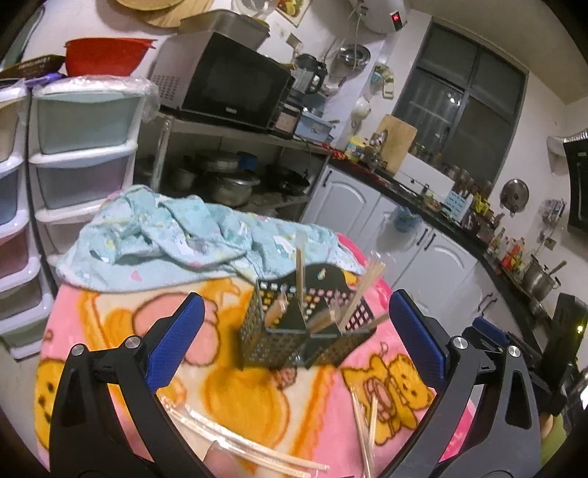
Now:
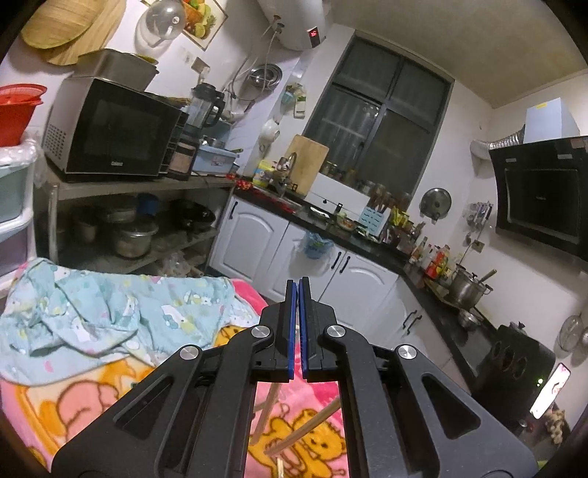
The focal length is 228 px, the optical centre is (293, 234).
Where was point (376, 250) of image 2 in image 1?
[459, 233]
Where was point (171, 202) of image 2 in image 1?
[266, 166]
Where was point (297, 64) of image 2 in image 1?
[383, 47]
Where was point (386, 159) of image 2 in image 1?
[470, 146]
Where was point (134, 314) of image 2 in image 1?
[246, 237]
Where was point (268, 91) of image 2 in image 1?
[358, 70]
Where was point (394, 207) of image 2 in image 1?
[477, 193]
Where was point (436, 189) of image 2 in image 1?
[516, 181]
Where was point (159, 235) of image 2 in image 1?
[257, 191]
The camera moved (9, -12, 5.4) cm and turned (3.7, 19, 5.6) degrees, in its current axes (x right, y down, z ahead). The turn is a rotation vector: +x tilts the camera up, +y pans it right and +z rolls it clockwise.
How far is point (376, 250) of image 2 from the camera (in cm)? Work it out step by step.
Same point in image 1: (459, 233)
Lens distortion: too large to triangulate
Depth ≈ 153.9 cm
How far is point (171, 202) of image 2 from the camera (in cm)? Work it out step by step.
Same point in image 1: (266, 166)
Lens distortion: too large to triangulate
Depth ≈ 132.2 cm
